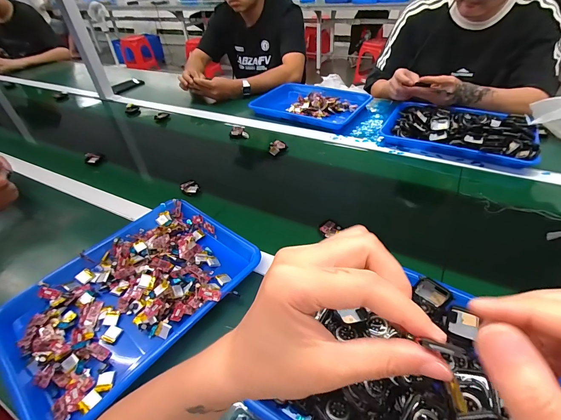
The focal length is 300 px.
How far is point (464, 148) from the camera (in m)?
0.705
